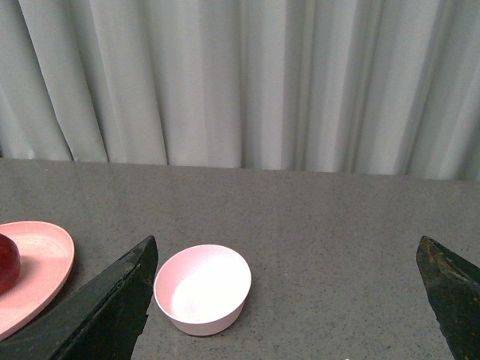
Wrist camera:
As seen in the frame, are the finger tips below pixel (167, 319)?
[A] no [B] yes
A

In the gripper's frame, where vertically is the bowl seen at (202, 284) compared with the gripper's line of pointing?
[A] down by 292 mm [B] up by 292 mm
A

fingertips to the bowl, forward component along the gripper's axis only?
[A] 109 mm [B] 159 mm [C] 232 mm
C

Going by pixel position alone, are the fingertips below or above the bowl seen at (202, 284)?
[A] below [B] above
B

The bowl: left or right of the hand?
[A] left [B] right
A

